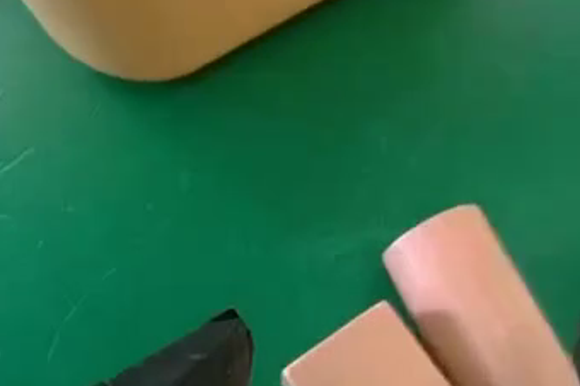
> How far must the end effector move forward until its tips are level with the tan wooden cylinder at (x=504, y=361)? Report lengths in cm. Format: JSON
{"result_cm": 4.3}
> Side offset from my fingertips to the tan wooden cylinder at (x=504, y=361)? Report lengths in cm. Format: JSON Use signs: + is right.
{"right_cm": 2.9}
